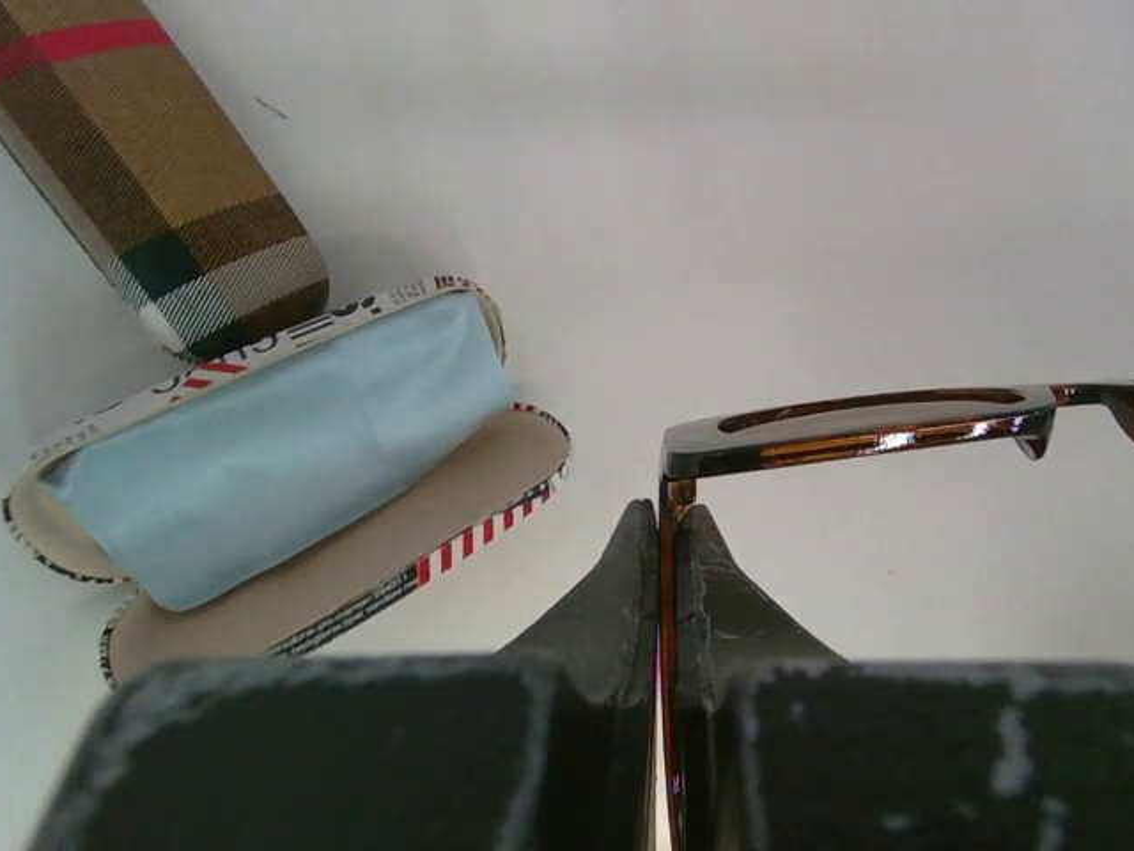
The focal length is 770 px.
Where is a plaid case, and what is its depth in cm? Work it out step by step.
Pixel: (93, 101)
Endpoints: (53, 207), (209, 92)
Size in pixels = √((209 - 53)² + (207 - 92)²) = 194 px
Physical size ≈ 6.1 cm
Depth = focal length × physical size / size in pixels = 770 × 6.1 / 194 = 24.2 cm
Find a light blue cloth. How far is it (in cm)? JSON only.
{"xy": [229, 483], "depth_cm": 25.0}
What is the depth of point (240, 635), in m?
0.230
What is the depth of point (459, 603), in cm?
30.0
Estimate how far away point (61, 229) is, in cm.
26.1
